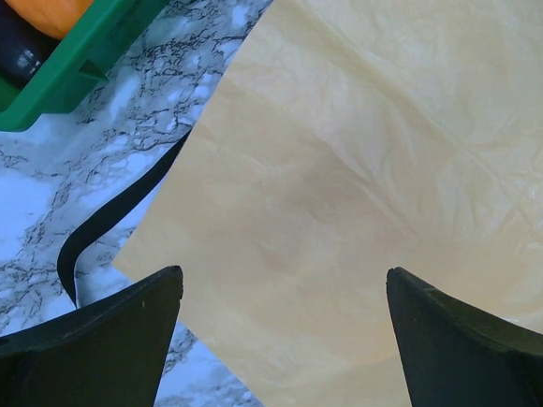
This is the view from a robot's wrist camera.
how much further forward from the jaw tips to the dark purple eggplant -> 16.0 centimetres
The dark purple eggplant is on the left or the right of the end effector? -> left
